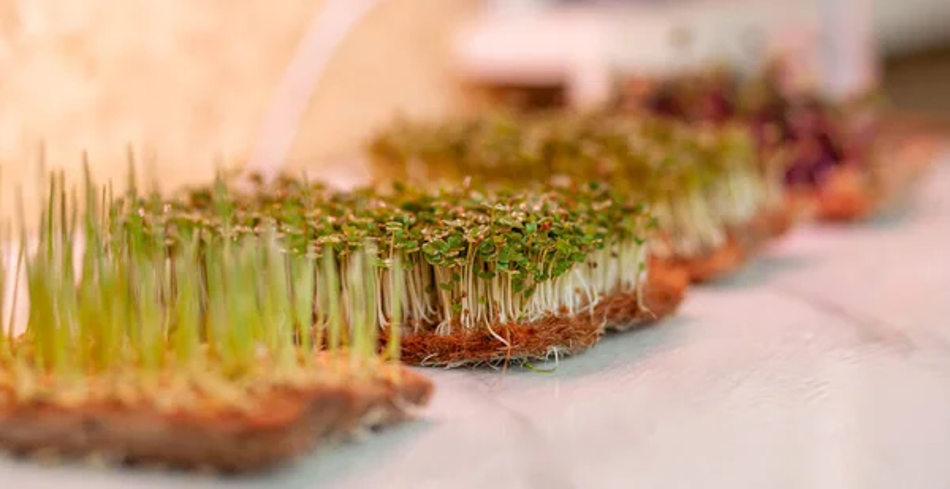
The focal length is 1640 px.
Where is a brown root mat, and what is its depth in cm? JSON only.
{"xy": [504, 342], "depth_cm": 40.5}
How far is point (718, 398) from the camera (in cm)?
39.5
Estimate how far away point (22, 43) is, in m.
0.501
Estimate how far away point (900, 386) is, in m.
0.407
